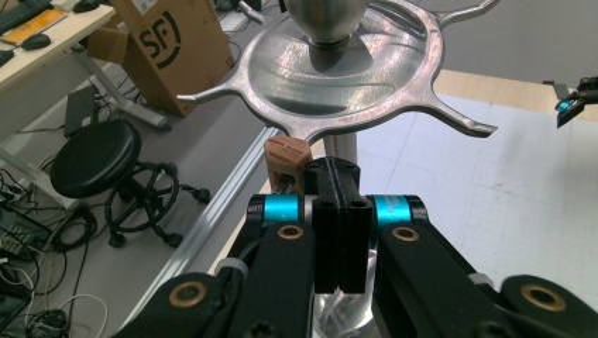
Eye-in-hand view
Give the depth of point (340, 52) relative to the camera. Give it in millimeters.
120 millimeters.
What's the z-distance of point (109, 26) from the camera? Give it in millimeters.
1314 millimeters.
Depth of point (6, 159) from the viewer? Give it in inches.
55.0 inches.
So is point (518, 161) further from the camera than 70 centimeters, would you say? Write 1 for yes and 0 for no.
0
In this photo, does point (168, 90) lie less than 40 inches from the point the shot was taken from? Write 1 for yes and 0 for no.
0
